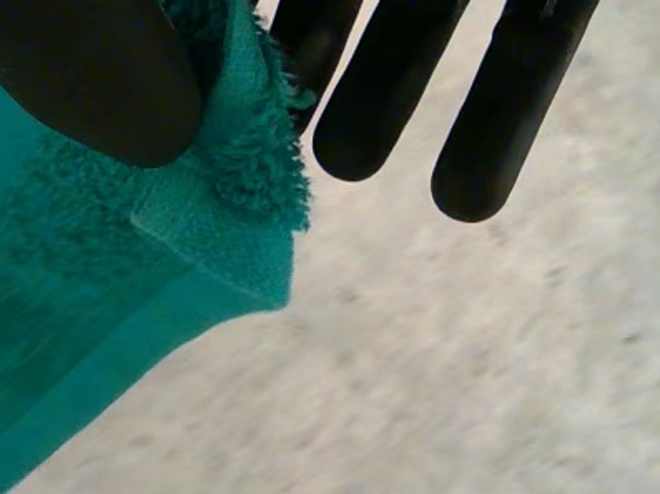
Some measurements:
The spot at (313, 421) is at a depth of 55 cm.
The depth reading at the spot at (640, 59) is 70 cm.
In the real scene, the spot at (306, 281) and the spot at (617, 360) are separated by 31 cm, point to point.
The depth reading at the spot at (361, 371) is 57 cm.
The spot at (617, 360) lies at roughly 64 cm from the camera.
